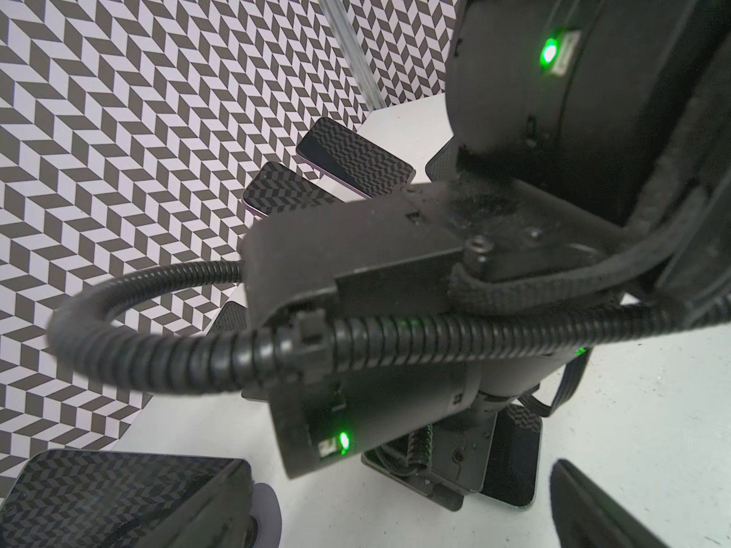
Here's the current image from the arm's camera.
[request] The phone at x=515, y=455 — how far ahead of the fingertips along the approach axis? Reply in plain English.
[reply] The phone at x=515, y=455: 0.099 m.
[request] Is the phone at x=515, y=455 rightward of where the gripper currently is? (Y/N)
[reply] Y
